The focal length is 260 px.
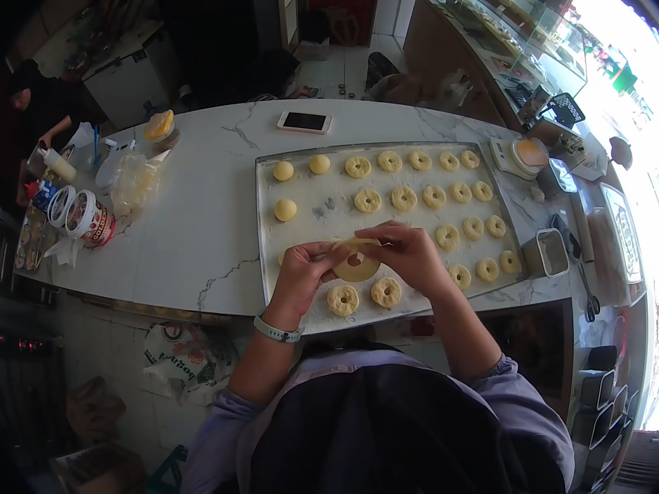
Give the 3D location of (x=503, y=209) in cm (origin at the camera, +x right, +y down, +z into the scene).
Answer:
(45.7, -10.2, 55.3)

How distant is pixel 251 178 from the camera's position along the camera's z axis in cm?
57.5

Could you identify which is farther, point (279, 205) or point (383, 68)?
point (383, 68)

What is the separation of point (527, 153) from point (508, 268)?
409 mm

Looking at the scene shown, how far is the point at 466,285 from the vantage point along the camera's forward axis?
1.616ft

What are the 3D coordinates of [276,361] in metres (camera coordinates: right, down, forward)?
(-0.073, 0.153, 0.314)

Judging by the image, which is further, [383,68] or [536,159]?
[383,68]

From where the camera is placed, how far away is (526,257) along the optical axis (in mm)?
503

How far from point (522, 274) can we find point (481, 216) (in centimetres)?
18.6

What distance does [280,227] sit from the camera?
53.7cm

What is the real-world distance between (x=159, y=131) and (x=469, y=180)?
0.84m

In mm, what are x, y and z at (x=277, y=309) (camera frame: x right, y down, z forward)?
(-67, 79, 314)

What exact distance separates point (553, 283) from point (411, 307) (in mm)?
457

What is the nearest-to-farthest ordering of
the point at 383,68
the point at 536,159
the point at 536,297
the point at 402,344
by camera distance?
the point at 536,297
the point at 536,159
the point at 402,344
the point at 383,68

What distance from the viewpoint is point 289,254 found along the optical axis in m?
0.34

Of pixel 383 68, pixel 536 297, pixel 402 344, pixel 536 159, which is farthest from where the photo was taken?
pixel 383 68

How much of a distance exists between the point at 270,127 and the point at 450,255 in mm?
552

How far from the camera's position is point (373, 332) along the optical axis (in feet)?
4.03

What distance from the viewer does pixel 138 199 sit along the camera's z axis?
1.680ft

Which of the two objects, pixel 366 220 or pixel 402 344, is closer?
pixel 366 220

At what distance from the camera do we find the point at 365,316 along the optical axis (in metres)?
0.48

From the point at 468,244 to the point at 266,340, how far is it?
475mm

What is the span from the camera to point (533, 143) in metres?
0.59
